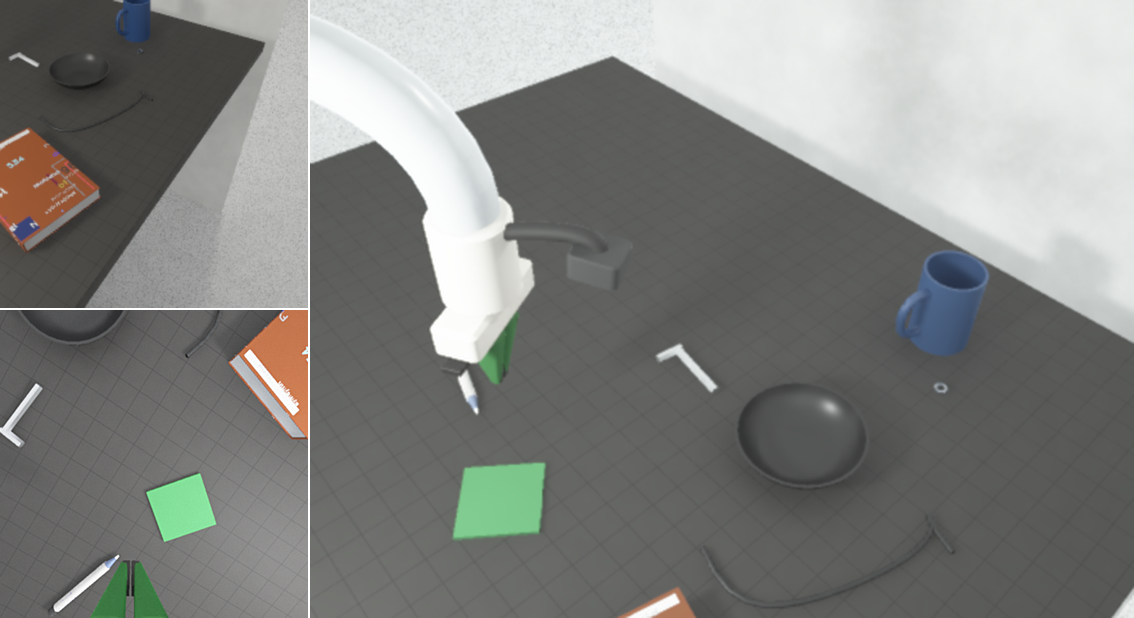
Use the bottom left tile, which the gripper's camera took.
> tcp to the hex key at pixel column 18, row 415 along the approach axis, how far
approx. 8.2 centimetres
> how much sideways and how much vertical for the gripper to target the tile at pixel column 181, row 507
right 6.8 centimetres / up 2.2 centimetres
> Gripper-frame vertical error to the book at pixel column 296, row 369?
up 19.2 centimetres
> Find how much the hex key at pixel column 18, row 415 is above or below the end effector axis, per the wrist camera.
up 14.3 centimetres
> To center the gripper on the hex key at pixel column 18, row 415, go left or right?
left
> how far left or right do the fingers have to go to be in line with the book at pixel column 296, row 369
right 18.7 centimetres
